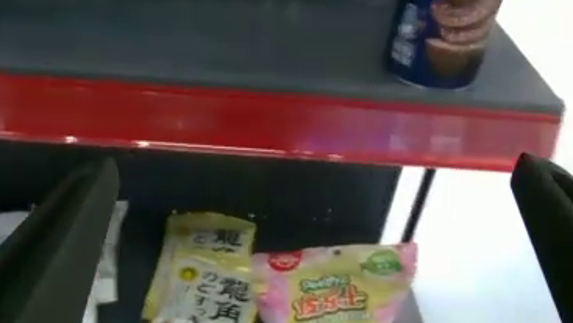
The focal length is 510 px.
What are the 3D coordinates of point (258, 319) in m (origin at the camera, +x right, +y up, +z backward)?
(-0.038, -0.213, -0.674)

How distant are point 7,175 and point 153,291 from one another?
0.979 feet

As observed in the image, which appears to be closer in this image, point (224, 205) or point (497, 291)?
point (224, 205)

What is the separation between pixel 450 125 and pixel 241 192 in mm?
506

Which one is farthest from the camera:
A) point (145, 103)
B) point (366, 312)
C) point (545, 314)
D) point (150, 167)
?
point (545, 314)

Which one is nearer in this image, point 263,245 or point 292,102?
point 292,102

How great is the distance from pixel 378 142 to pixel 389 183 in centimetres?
48.4

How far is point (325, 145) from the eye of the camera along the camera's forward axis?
1.079ft

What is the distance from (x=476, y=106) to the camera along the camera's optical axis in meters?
0.331

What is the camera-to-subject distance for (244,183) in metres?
0.792

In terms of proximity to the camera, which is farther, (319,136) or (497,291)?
(497,291)

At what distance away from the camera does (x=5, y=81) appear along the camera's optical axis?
30.5 centimetres

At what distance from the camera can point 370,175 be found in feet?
2.606

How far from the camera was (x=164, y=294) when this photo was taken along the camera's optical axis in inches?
26.39

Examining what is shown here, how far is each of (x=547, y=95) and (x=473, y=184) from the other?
157.8cm

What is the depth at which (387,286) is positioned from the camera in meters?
0.551

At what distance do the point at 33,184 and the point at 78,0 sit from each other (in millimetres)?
458

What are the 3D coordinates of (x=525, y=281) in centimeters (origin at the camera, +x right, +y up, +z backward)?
(71.1, -36.1, -152.2)

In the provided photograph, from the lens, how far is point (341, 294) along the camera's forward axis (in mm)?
551

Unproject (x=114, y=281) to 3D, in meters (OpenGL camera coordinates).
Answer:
(-0.230, -0.162, -0.672)

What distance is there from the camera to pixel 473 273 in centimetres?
151.0

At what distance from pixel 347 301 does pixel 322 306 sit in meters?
0.028

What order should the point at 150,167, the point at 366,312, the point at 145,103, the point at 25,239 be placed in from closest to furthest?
the point at 25,239 < the point at 145,103 < the point at 366,312 < the point at 150,167
